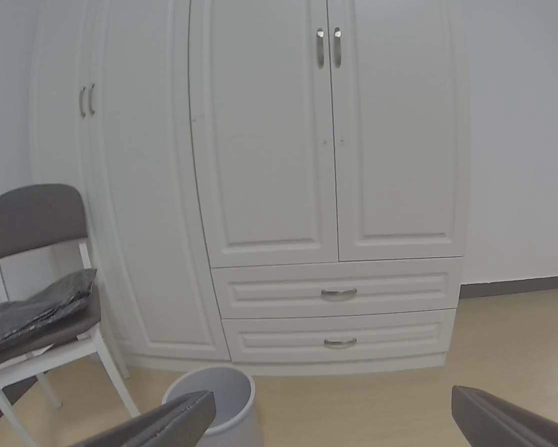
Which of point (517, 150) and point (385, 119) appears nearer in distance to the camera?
point (385, 119)

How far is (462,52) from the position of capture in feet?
1.837

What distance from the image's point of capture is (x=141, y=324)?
0.908m

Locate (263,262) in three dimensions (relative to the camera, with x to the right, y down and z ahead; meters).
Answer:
(-0.047, 0.113, 0.774)

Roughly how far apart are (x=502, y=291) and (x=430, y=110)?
129.5cm

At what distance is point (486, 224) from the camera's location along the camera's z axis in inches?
44.45

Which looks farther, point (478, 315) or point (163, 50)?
point (478, 315)

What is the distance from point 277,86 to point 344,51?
20.5cm

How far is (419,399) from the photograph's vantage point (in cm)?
62.5

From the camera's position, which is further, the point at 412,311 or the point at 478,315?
the point at 478,315

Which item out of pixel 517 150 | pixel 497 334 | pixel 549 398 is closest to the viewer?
pixel 549 398

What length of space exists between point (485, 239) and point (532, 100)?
0.849 metres

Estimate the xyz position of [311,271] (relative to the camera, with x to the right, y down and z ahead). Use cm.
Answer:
(9.6, 13.9, 75.3)

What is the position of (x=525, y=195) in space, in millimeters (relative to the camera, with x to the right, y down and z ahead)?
(1344, -214, 1044)

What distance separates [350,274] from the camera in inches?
28.87

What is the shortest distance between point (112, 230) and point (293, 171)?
0.657m

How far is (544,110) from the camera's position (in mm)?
929

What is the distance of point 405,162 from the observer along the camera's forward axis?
0.652 metres

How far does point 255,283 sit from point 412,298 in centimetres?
49.8

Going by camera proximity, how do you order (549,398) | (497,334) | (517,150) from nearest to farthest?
(549,398) → (497,334) → (517,150)

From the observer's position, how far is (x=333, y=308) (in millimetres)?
763

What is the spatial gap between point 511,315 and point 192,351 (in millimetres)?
1542

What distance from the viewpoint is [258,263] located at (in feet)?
2.549
